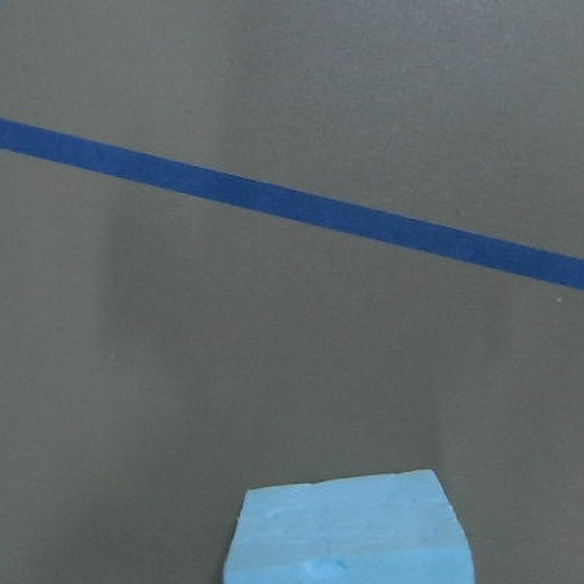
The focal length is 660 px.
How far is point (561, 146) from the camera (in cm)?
22.1
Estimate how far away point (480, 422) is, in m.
0.219
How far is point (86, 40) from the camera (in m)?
0.223
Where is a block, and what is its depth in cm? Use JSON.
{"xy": [382, 527], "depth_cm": 18.0}
